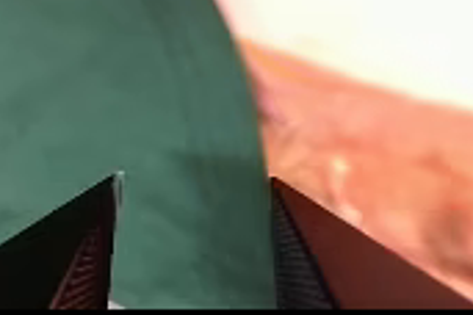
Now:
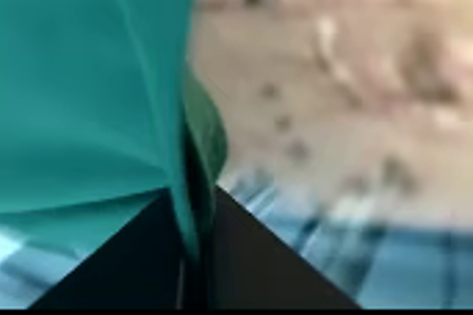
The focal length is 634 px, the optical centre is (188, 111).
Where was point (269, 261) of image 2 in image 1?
on the gripper
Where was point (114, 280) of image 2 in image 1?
on the gripper
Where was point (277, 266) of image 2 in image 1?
on the gripper
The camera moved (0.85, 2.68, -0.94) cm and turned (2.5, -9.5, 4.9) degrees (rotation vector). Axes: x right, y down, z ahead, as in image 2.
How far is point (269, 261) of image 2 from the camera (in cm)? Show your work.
Same point in image 1: it moves with the camera, so can't triangulate
Depth ≈ 13.8 cm
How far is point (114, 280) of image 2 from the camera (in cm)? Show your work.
Same point in image 1: it moves with the camera, so can't triangulate
Depth ≈ 12.9 cm
